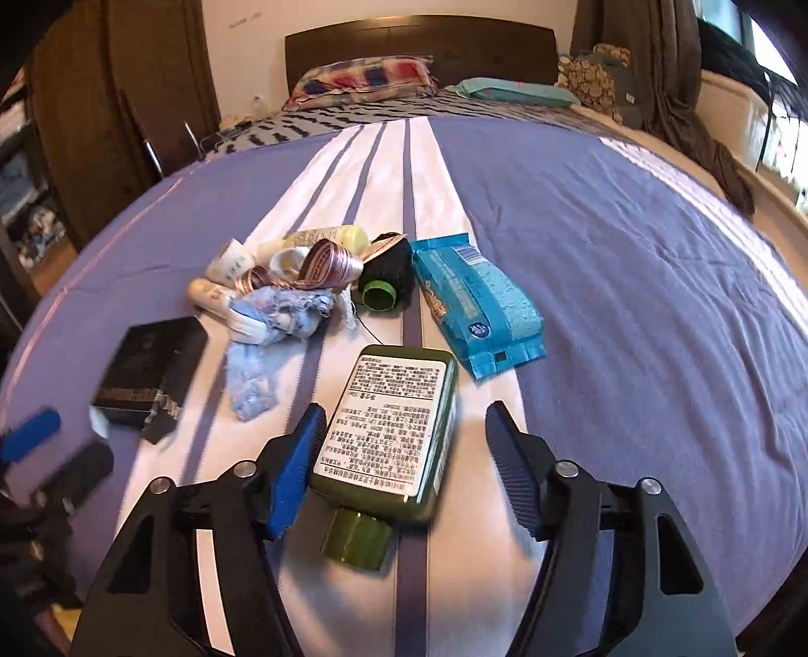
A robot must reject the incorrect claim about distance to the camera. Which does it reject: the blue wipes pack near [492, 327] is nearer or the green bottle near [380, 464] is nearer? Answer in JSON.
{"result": "the blue wipes pack is nearer"}
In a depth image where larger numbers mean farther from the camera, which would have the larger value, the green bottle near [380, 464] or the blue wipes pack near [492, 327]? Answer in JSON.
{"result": "the blue wipes pack"}
